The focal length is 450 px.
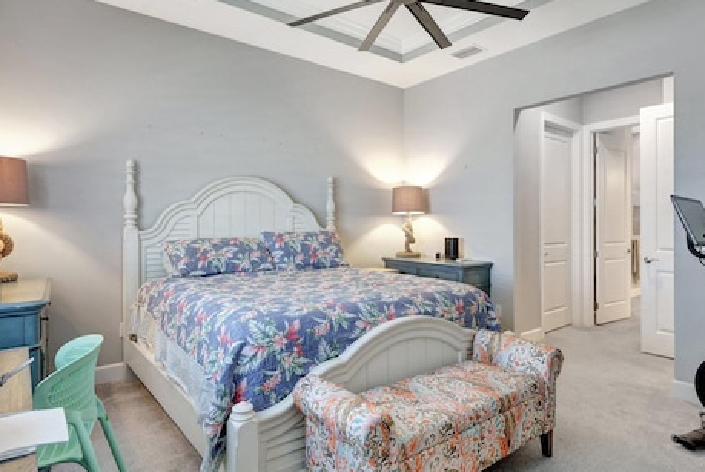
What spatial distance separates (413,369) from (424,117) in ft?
11.0

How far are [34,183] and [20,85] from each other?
25.7 inches

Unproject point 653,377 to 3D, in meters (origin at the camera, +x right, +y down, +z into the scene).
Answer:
(2.30, 1.07, 3.31)

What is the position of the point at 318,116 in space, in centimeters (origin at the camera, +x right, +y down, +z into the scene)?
(-32, -119, 442)

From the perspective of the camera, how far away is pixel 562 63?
3525 mm

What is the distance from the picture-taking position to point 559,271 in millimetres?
4739

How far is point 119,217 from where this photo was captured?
3411 millimetres

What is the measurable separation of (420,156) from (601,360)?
2.66 m

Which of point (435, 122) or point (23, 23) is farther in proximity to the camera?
point (435, 122)

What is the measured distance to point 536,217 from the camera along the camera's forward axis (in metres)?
4.41

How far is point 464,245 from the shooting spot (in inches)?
176

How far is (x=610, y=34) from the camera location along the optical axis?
3.19 metres

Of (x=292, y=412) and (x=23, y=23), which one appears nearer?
(x=292, y=412)

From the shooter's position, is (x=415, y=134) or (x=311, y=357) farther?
(x=415, y=134)

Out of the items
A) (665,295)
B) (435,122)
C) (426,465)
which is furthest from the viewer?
(435,122)

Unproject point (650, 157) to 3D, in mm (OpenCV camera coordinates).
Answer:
(2687, -707, 3844)

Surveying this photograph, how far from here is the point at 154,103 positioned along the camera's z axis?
3.53 m

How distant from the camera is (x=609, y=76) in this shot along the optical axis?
10.5 feet

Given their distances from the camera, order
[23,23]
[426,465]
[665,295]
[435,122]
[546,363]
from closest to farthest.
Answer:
[426,465] → [546,363] → [23,23] → [665,295] → [435,122]

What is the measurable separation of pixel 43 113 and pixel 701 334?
15.1ft

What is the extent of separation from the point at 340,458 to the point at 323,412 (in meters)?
0.18

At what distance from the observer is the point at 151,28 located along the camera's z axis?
138 inches

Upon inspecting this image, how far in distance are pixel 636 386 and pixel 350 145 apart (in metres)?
3.27
